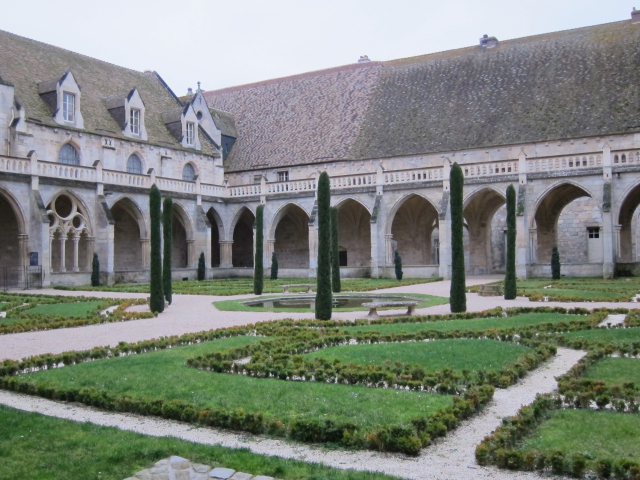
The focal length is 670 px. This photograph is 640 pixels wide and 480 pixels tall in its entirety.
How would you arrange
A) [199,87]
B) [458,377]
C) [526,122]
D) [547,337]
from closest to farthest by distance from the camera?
[458,377], [547,337], [526,122], [199,87]

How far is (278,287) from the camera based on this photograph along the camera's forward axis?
30.0 meters

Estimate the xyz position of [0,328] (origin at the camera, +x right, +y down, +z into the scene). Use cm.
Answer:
(-728, 202, 1516)

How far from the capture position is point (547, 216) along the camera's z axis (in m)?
39.0

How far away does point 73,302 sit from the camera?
22656mm

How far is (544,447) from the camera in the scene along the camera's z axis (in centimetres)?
626

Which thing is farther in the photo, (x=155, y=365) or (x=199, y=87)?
(x=199, y=87)

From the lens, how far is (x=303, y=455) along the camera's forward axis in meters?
6.38

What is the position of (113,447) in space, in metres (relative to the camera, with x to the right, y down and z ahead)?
(-2.00, 2.00, 6.45)

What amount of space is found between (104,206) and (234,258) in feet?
50.4

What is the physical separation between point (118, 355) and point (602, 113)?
31.1m

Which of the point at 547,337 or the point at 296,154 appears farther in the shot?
the point at 296,154

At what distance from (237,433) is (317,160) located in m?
35.8

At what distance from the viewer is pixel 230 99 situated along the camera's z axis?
170 ft

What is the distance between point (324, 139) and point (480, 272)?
42.9 ft

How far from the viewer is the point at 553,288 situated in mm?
25969

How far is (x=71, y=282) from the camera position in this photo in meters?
32.6

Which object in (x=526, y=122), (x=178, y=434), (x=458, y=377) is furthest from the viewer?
(x=526, y=122)

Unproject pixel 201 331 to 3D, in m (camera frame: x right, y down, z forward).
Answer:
(-2.57, 1.99, 14.42)

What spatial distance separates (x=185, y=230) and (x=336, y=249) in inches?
646

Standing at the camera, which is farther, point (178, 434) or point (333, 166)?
point (333, 166)

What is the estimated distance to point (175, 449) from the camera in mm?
6328

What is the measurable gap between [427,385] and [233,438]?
115 inches
